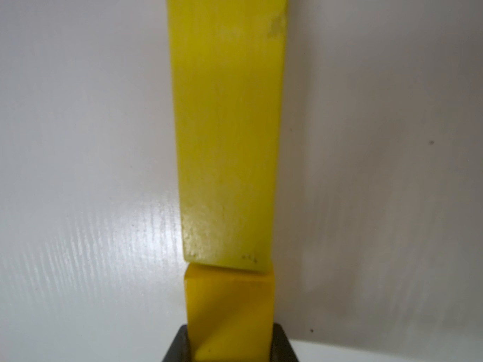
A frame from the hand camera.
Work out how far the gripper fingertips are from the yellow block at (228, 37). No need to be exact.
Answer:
It measures 0.10 m.
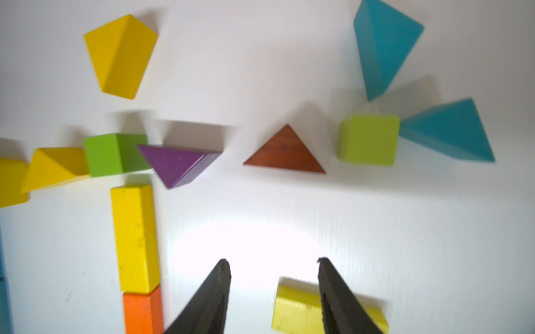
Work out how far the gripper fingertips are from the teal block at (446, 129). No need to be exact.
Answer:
It measures 0.14 m.
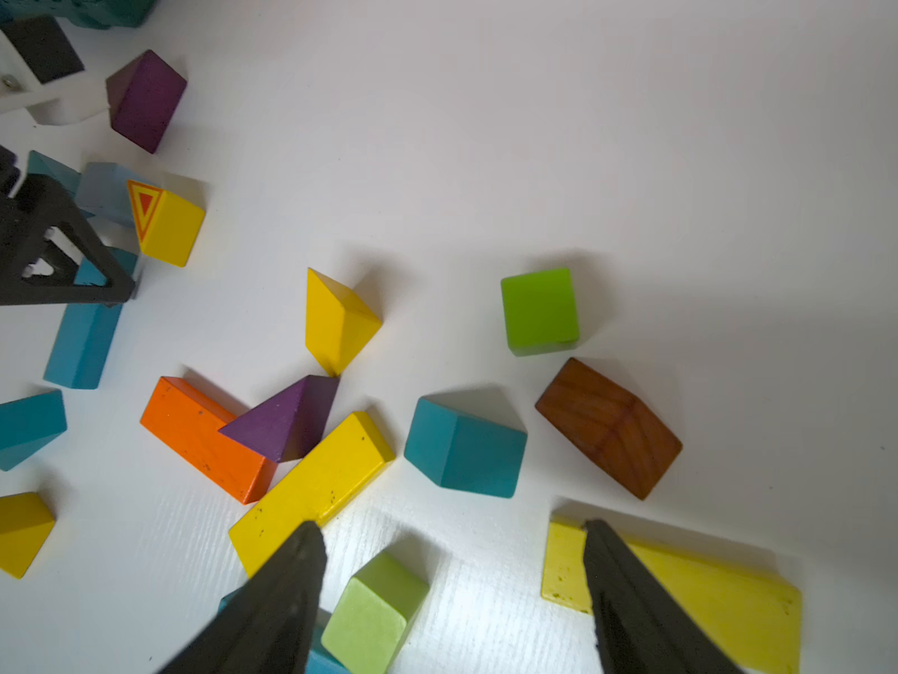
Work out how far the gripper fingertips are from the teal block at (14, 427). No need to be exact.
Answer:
It measures 0.31 m.
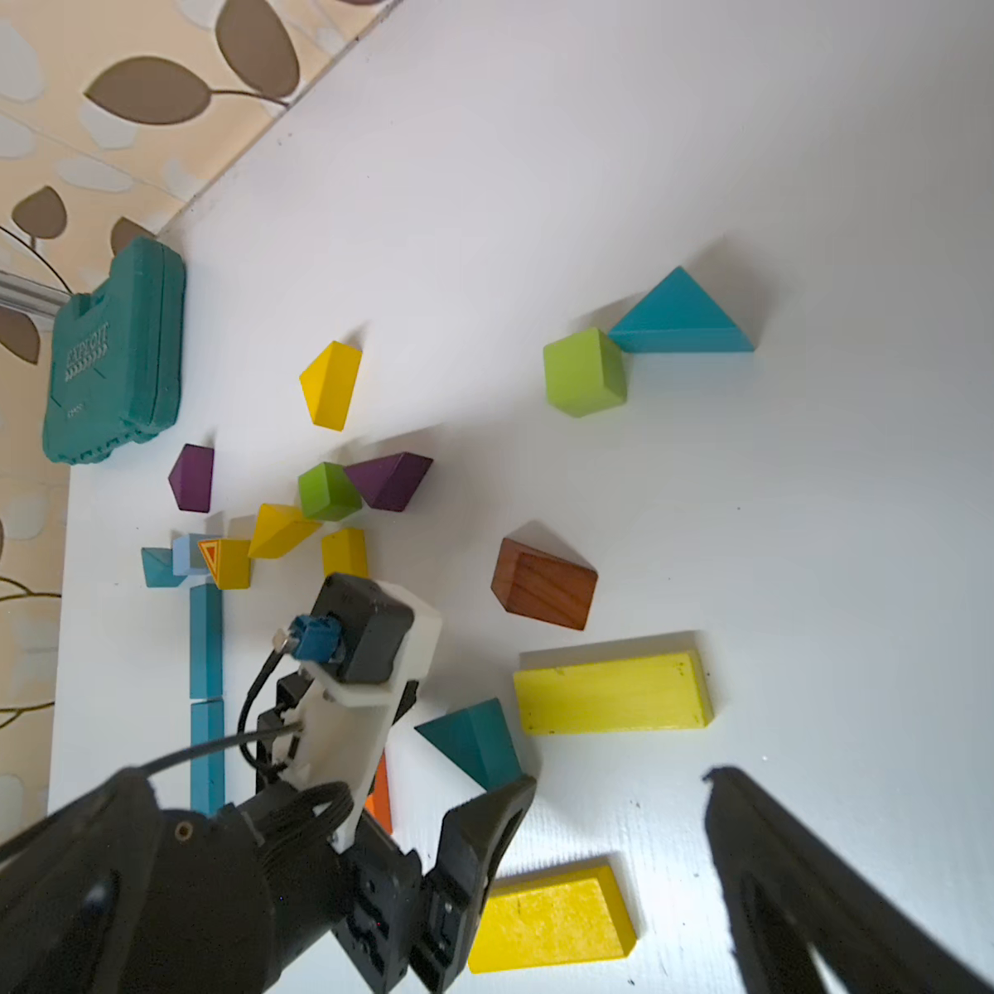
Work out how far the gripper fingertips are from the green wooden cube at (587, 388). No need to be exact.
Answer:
It measures 0.21 m.
